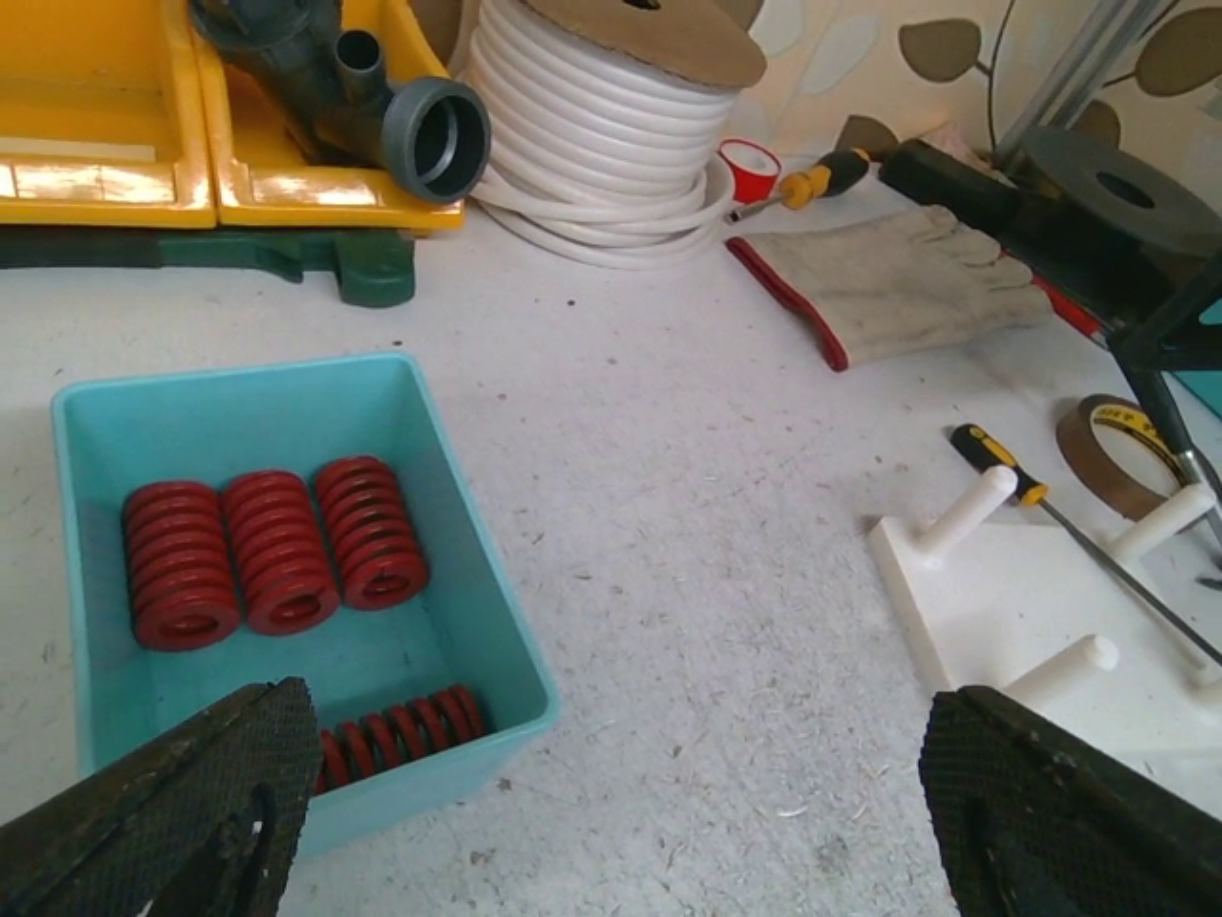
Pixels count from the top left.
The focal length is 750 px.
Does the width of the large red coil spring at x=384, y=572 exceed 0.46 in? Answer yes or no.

yes

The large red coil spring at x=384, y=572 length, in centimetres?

Estimated 5.7 cm.

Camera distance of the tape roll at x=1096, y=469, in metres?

About 0.458 m.

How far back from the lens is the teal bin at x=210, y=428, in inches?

It's roughly 9.8 in from the lens.

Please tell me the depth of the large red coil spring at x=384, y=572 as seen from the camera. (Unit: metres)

0.257 m, roughly.

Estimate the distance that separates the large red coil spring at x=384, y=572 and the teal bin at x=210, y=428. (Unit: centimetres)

It's about 7.6 cm.

